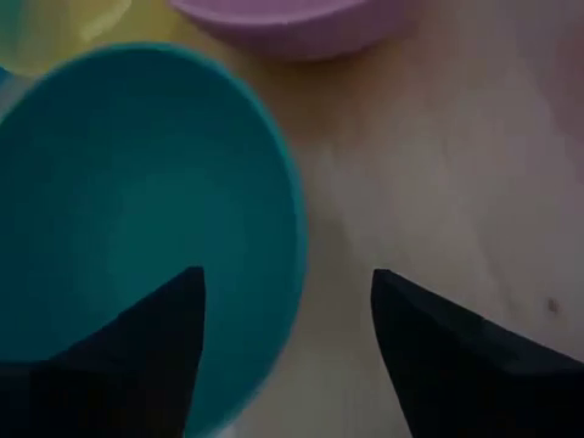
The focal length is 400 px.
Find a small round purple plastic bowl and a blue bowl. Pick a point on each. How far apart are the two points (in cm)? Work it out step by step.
Small round purple plastic bowl: at (287, 29), depth ≈ 13.2 cm
Blue bowl: at (134, 183), depth ≈ 19.8 cm
Gap across the image ≈ 8.3 cm
Depth gap = 19.8 - 13.2 = 6.6 cm
Straight-line distance = √(gap across the image² + depth gap²) = √(8.3² + 6.6²) = 10.6 cm
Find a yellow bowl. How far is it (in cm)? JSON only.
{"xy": [37, 32], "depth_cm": 26.7}
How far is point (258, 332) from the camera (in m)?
0.15
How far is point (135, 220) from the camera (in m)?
0.20
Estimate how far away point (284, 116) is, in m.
0.20
